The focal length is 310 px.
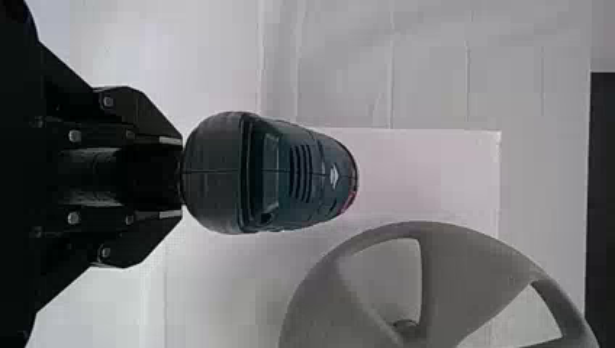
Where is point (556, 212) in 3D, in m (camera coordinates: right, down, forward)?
(0.751, 0.109, 0.933)

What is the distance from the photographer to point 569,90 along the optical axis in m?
0.933

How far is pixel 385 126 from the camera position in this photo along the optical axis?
3.107 feet

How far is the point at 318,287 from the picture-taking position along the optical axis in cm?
30.6

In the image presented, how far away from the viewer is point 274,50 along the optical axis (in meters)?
0.952

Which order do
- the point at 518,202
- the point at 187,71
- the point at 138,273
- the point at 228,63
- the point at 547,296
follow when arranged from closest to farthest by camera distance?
the point at 547,296, the point at 138,273, the point at 187,71, the point at 228,63, the point at 518,202

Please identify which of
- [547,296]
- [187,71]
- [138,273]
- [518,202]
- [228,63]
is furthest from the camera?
[518,202]

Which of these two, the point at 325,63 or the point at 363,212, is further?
the point at 325,63

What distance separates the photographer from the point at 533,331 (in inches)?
36.66

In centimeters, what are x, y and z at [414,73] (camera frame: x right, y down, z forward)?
(32.6, -31.3, 94.6)

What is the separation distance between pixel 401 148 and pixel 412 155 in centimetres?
1.6

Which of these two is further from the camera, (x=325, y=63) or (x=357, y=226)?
(x=325, y=63)

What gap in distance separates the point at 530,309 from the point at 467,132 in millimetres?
868

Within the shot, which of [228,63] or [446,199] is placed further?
[228,63]

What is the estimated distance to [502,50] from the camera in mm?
939

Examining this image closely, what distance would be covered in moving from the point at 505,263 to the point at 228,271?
29.3 cm

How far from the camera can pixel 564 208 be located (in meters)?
0.932

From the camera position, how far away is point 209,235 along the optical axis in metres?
0.382

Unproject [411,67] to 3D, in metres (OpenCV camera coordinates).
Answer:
(0.317, -0.330, 0.947)

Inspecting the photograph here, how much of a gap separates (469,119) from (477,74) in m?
0.139

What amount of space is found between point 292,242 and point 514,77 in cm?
93.3

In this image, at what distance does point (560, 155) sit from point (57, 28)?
3.876 feet

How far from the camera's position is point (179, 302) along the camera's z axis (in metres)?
0.381
